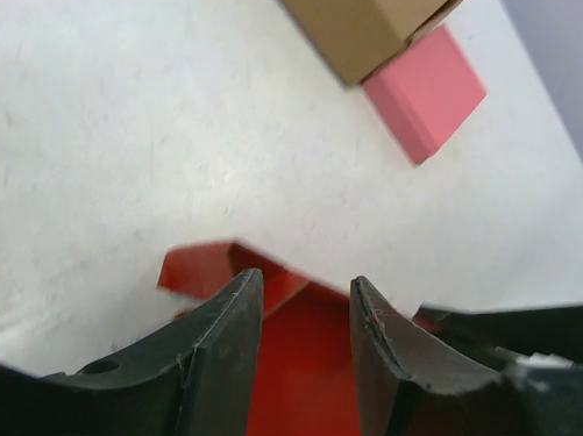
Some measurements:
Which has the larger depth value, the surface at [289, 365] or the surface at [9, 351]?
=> That's the surface at [289, 365].
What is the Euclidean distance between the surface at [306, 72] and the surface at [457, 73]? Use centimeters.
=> roughly 16.0 cm
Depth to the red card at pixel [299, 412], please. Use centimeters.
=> Estimated at 26.5 cm.
